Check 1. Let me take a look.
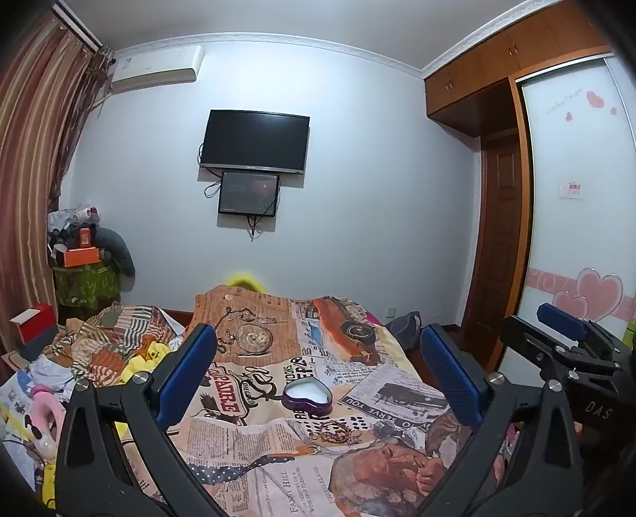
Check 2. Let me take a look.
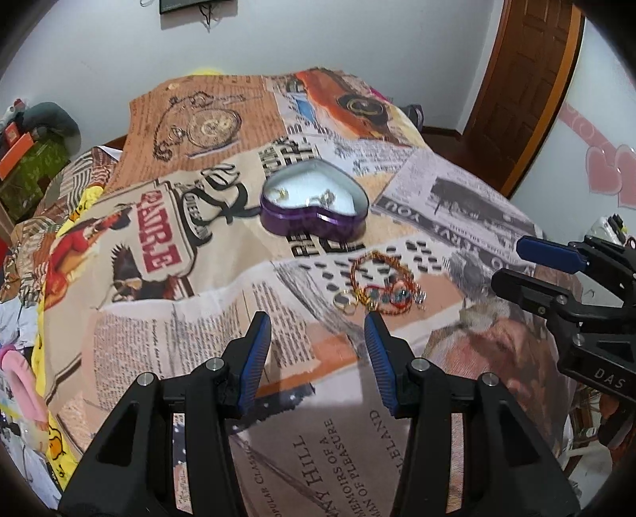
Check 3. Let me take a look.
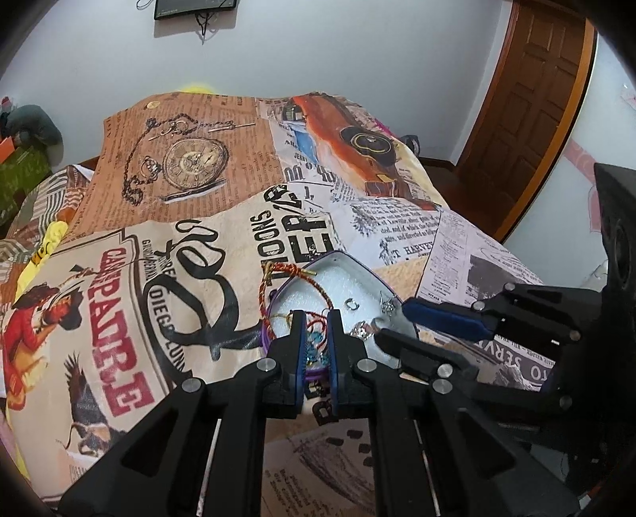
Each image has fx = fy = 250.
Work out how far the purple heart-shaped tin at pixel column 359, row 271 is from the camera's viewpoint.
Approximately 0.6 ft

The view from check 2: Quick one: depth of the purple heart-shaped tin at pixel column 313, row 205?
Approximately 0.7 ft

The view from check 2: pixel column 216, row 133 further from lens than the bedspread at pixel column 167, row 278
Yep

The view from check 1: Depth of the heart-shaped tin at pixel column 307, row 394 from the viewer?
Approximately 1.5 ft

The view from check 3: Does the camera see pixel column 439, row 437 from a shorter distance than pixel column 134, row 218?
Yep

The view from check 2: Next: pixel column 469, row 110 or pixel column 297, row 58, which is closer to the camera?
Pixel column 297, row 58

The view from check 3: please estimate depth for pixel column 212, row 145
Approximately 1.3 ft

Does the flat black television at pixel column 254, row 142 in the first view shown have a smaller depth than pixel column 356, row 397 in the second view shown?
Nope

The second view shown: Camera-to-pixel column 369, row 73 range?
Approximately 4.1 ft

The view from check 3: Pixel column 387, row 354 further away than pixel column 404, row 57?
Nope

